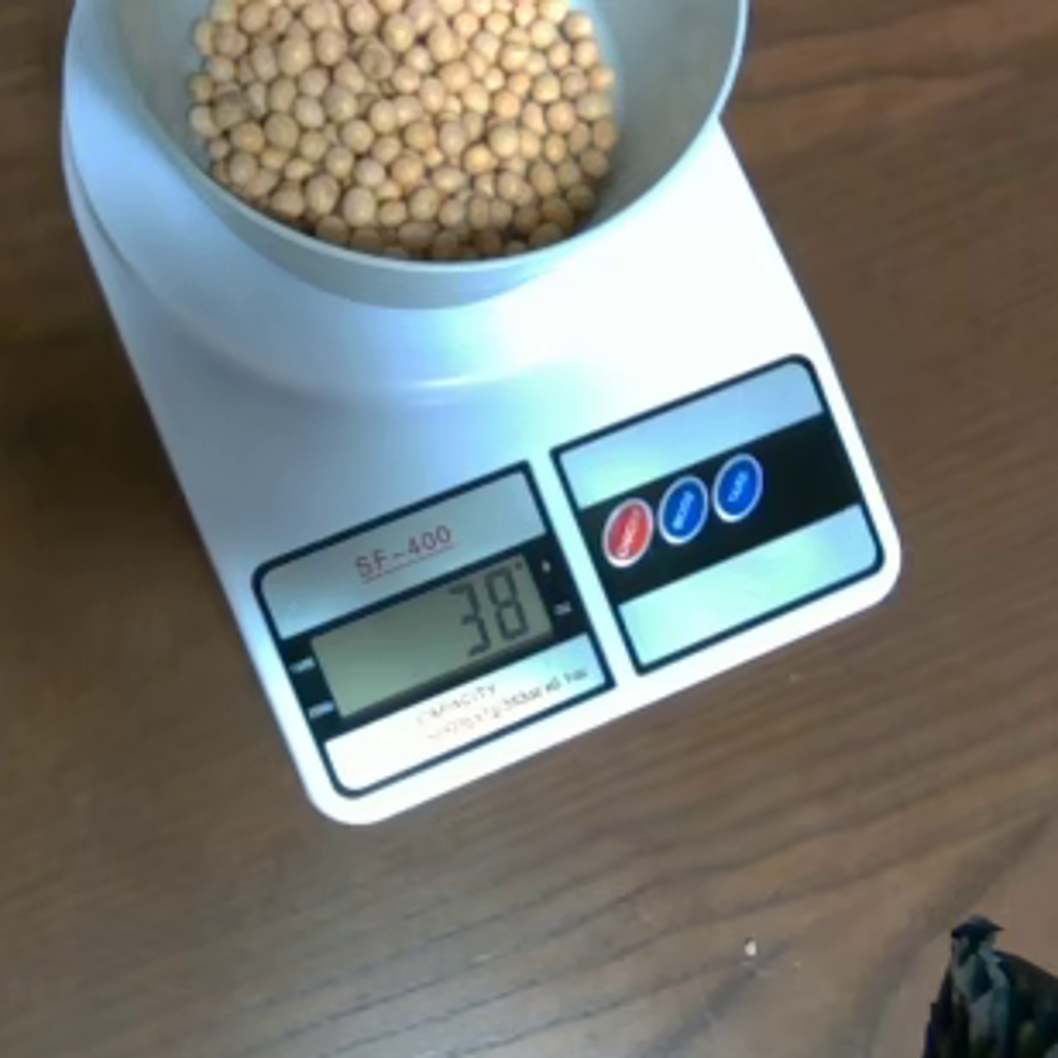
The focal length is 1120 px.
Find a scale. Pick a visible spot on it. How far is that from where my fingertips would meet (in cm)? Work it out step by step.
Where the fingertips would meet: at (404, 1015), depth ~ 9.5 cm
Scale: at (530, 486), depth ~ 25.4 cm
Ahead = object depth - fingertip depth = 25.4 - 9.5 = 15.9 cm
Right of the fingertips ~ 2.7 cm
Down from the fingertips ~ -6.4 cm
Distance = sqrt(ahead**2 + right**2 + down**2) = sqrt(15.9**2 + 2.7**2 + (-6.4)**2) = 17.4 cm
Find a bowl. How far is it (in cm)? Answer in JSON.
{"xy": [661, 121], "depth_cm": 22.6}
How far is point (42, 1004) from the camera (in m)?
0.248
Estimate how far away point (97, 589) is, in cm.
26.2
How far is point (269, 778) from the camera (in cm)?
26.0
